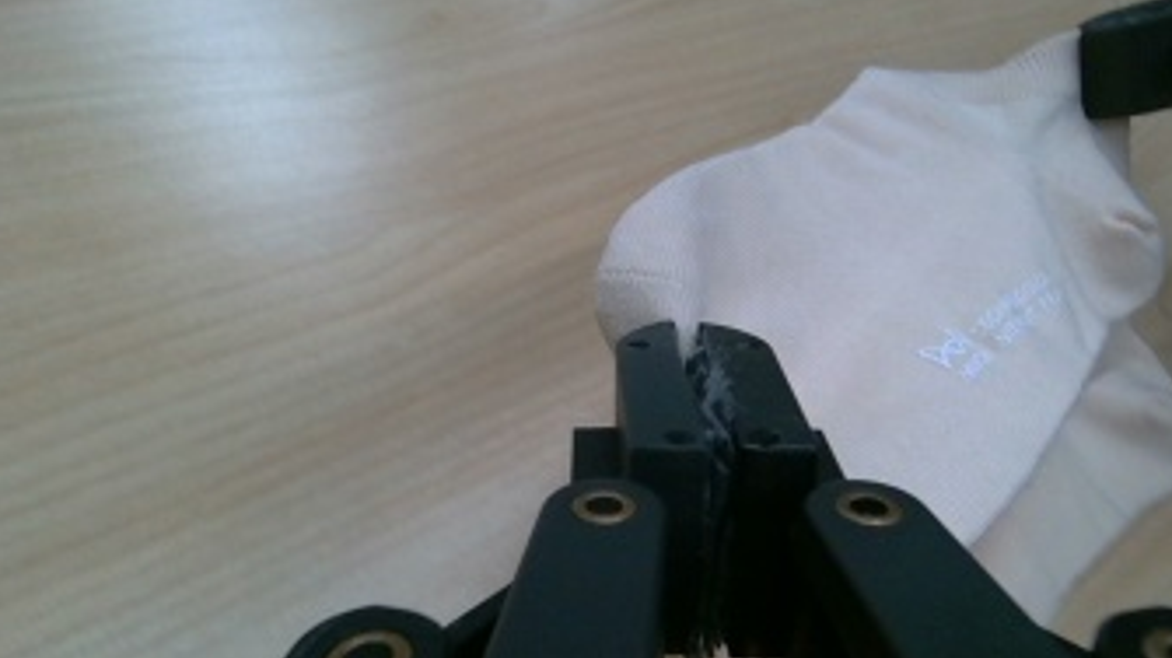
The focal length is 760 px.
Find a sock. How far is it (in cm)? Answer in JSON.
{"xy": [918, 239], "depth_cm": 14.9}
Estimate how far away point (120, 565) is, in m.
0.137
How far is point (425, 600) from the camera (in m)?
0.145
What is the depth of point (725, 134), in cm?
25.8
